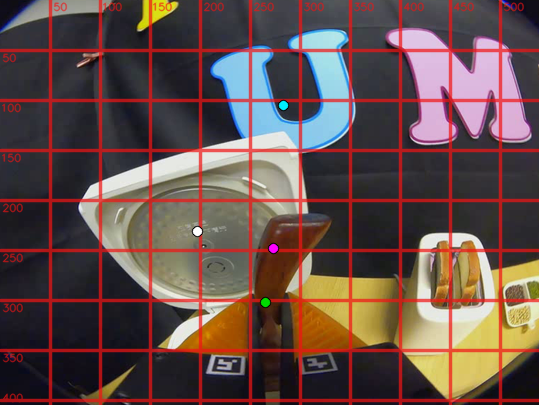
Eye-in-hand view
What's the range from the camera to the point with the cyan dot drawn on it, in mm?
483
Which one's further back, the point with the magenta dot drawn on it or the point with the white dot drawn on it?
point with the white dot drawn on it
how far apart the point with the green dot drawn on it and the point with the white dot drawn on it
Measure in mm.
134
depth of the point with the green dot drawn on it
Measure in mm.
115
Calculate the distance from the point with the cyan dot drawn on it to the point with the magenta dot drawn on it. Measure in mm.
475
